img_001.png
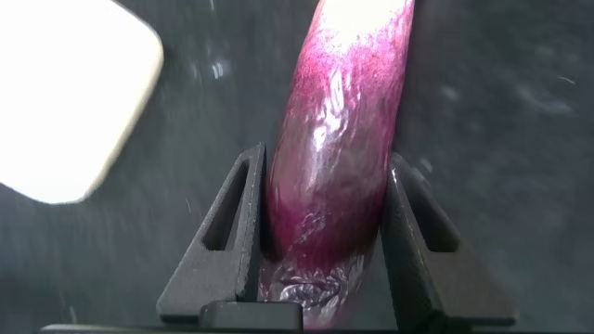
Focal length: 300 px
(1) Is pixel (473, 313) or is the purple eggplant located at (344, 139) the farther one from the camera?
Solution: the purple eggplant located at (344, 139)
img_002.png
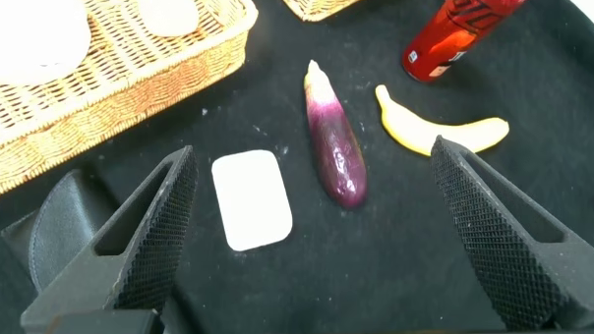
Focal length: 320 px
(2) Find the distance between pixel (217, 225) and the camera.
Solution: 11.2in
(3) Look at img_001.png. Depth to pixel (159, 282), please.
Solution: 6.1in
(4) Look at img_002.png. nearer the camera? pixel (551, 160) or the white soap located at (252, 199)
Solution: the white soap located at (252, 199)
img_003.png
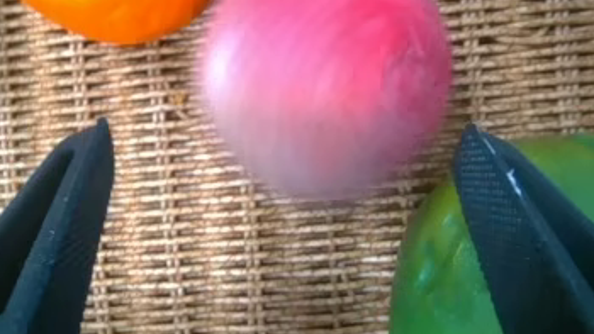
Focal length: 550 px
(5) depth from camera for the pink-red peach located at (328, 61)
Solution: 5.4in
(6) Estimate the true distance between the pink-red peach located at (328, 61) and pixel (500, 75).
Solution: 3.5in
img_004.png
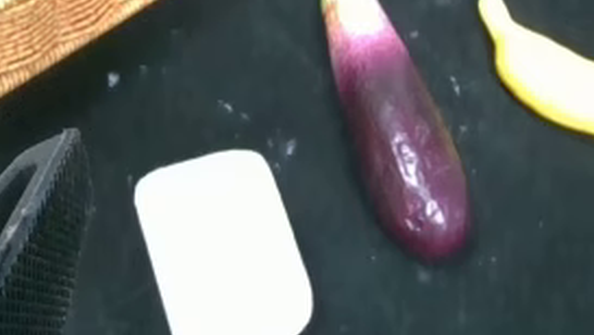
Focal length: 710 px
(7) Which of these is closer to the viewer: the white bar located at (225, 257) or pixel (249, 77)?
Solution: the white bar located at (225, 257)
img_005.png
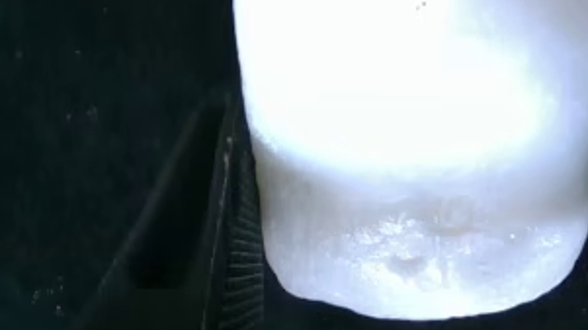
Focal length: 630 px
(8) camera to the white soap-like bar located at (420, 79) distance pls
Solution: 3.8in
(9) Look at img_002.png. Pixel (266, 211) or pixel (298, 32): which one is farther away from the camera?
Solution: pixel (298, 32)
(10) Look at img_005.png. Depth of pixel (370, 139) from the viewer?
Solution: 4.1in
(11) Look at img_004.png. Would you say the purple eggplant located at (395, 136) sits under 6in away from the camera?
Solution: nope
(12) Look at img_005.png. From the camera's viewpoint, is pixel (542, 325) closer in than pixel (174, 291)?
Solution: nope
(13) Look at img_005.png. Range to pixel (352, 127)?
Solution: 4.1in
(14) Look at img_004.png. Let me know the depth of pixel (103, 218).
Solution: 12.1in
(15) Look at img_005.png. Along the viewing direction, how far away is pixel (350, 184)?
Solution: 4.3in
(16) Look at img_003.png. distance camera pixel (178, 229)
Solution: 7.7in
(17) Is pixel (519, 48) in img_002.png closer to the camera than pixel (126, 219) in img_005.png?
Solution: nope
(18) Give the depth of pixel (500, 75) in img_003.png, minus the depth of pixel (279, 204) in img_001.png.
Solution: 3.4in
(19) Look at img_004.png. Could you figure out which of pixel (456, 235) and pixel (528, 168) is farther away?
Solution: pixel (528, 168)
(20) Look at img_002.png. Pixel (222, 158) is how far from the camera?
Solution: 11.3in
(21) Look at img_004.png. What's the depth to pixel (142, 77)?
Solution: 13.4in
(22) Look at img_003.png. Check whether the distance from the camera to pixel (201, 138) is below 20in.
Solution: yep
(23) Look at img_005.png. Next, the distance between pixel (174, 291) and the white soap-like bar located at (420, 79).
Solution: 1.9in
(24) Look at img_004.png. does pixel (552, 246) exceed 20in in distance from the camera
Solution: nope
